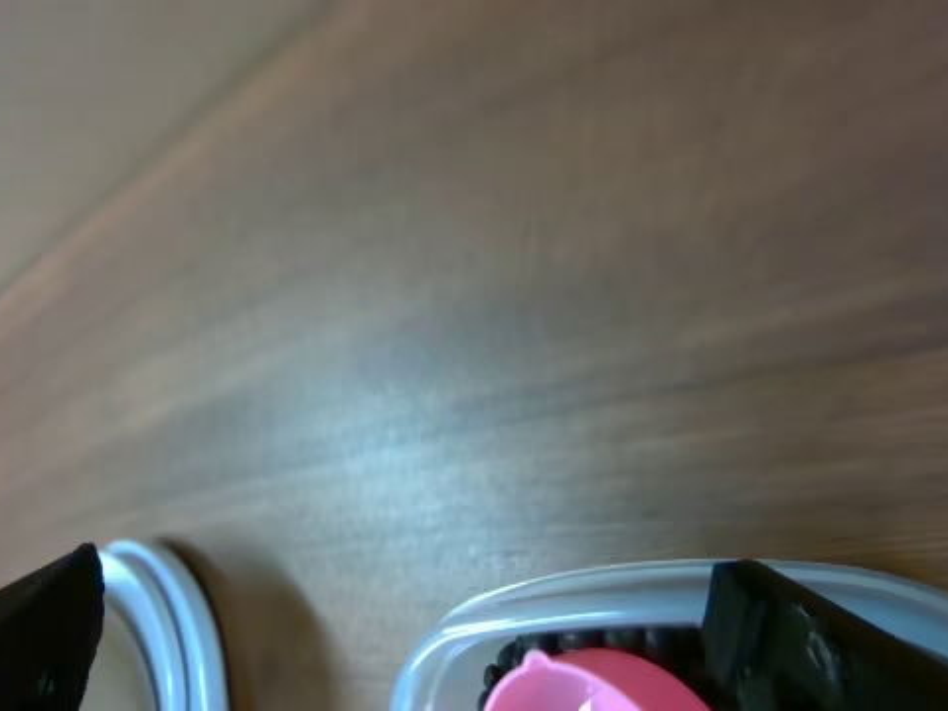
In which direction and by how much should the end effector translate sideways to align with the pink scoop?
Right: 4.5cm.
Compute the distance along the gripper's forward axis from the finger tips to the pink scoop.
3.6cm.
